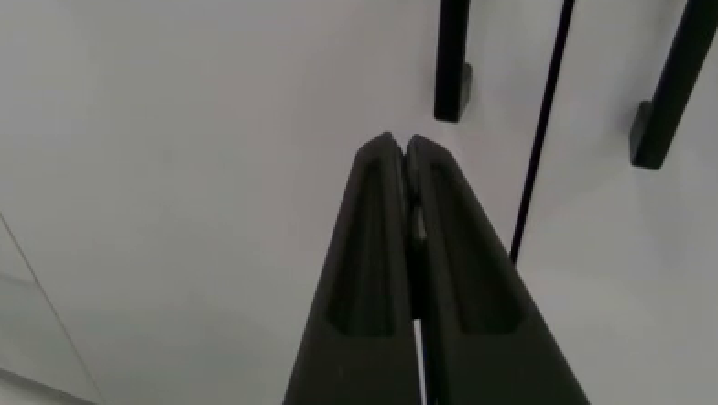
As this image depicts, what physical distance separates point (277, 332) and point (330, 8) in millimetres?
269

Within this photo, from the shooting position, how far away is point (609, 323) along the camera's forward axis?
1.005 feet

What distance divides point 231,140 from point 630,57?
18.6cm

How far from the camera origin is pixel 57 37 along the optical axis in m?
0.285

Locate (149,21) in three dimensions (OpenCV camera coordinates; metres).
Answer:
(-0.093, -0.080, 0.259)

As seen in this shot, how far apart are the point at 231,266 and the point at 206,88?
0.143 m

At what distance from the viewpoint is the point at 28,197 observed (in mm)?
409

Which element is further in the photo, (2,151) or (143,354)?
(143,354)

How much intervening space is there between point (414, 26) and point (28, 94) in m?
0.227

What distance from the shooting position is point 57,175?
1.230 ft

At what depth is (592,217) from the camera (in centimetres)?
25.9

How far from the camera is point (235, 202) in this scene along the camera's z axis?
336 mm

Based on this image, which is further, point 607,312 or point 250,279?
point 250,279

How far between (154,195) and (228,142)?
0.269 ft

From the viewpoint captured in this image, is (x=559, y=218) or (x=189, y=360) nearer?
(x=559, y=218)

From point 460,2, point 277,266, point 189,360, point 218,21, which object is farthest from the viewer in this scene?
point 189,360

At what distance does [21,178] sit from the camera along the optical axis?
0.394m

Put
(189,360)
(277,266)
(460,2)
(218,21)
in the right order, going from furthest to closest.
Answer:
(189,360) > (277,266) > (218,21) > (460,2)

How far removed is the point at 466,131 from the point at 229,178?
137mm

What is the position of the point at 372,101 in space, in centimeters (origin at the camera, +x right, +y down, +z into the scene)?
(0.5, -4.3, 25.6)

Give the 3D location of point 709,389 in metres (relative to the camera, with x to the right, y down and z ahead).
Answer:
(0.185, 0.099, 0.320)

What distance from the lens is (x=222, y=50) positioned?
25.9cm

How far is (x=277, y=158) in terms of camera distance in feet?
0.985
